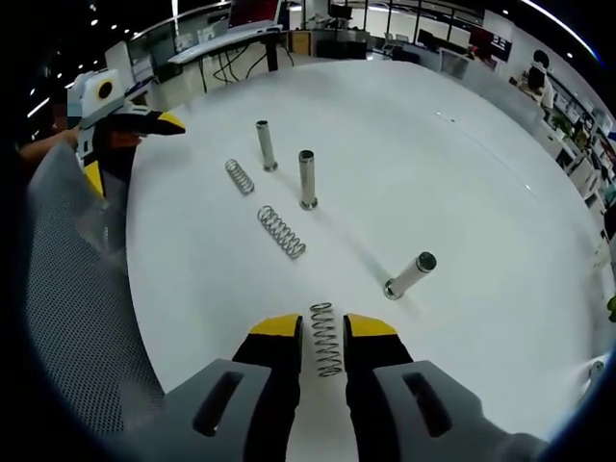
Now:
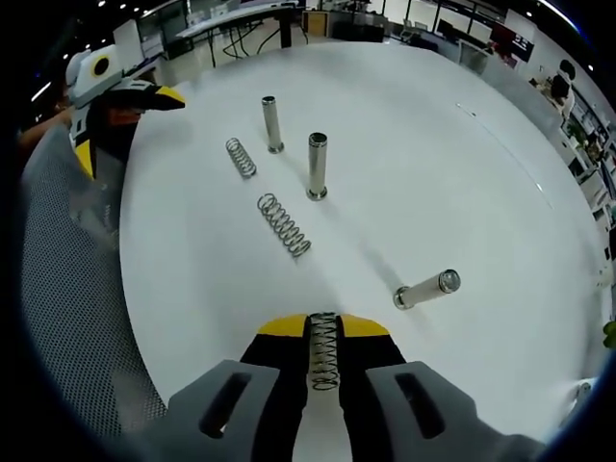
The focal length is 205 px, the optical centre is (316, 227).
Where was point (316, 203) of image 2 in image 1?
[308, 212]
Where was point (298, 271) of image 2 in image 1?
[296, 272]
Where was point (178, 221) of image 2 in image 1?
[184, 235]
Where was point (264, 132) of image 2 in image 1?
[259, 153]
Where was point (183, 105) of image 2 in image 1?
[183, 130]
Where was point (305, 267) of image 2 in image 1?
[302, 267]
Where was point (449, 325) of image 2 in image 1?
[440, 313]
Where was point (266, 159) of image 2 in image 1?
[262, 177]
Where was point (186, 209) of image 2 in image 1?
[191, 224]
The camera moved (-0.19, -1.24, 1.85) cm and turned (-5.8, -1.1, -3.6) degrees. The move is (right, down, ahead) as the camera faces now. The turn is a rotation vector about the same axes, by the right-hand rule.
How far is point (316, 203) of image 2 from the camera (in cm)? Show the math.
In image 1: (308, 212)
Lens distortion: small
Without the rotation = (308, 212) rotated by (5.8, 1.1, 3.6) degrees = (313, 191)
Parallax in y = 191 - 203 = -12 px
Pixels from centre = 191 - 227 = -36 px
Depth = (focal length · move down - pixels from centre · move ahead) / parallax = (205 · (-1.24) - (-36) · 1.85) / (-12) = (-254.2 - (-66.6)) / (-12) = -187.6 / (-12) = 15.6 cm
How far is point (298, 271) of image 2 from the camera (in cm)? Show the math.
In image 1: (296, 272)
Lens distortion: small
Without the rotation = (296, 272) rotated by (5.8, 1.1, 3.6) degrees = (298, 249)
Parallax in y = 249 - 271 = -22 px
Pixels from centre = 249 - 227 = 22 px
Depth = (focal length · move down - pixels from centre · move ahead) / parallax = (205 · (-1.24) - 22 · 1.85) / (-22) = (-254.2 - 40.7) / (-22) = -294.9 / (-22) = 13.4 cm
